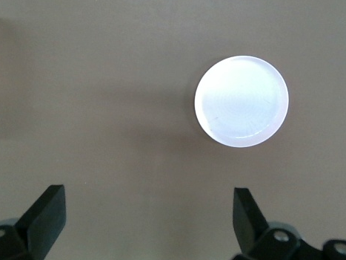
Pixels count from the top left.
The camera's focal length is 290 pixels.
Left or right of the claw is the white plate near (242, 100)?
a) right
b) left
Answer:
a
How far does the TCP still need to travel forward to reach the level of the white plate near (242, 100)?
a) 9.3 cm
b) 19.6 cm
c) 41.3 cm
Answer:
c
